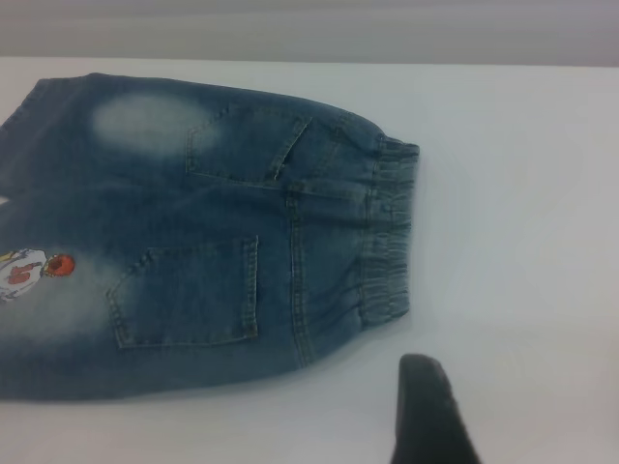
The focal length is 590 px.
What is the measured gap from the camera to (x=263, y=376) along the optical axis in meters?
0.450

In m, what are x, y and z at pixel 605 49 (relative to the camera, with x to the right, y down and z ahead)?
(0.342, -0.213, 0.672)

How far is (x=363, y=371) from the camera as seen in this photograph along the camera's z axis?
1.476ft

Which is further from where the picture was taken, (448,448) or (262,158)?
(262,158)

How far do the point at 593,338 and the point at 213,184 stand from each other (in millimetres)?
357

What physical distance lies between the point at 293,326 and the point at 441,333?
0.382ft

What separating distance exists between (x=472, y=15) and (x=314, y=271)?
1.249 ft

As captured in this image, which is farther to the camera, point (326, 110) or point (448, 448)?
point (326, 110)

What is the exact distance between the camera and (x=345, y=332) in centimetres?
46.6

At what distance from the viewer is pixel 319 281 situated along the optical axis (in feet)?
1.615

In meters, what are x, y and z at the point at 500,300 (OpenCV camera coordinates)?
(0.158, 0.051, 0.478)

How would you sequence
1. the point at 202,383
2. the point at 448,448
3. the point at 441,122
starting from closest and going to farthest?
the point at 448,448 < the point at 202,383 < the point at 441,122

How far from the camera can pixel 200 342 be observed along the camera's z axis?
18.29 inches

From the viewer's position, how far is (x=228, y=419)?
437 millimetres

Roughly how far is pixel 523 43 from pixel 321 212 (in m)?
0.345

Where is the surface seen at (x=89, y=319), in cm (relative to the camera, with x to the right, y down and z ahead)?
(-17.6, 6.8, 48.6)

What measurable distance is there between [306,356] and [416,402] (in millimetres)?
361

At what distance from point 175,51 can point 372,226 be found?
433mm

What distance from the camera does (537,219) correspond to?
1.721 feet

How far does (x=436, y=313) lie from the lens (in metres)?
0.475

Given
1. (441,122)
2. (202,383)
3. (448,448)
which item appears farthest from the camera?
(441,122)

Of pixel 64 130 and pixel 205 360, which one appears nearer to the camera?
pixel 205 360

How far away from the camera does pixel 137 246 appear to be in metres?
0.535
